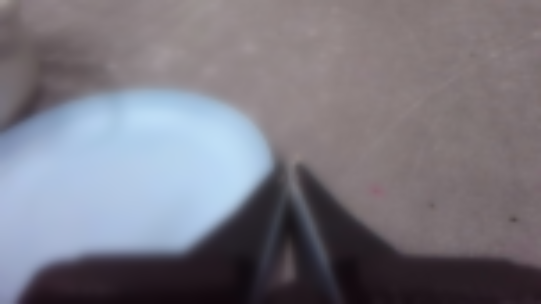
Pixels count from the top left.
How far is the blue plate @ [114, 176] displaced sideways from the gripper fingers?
Left by 123 mm
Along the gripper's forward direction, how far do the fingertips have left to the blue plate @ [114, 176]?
141 mm
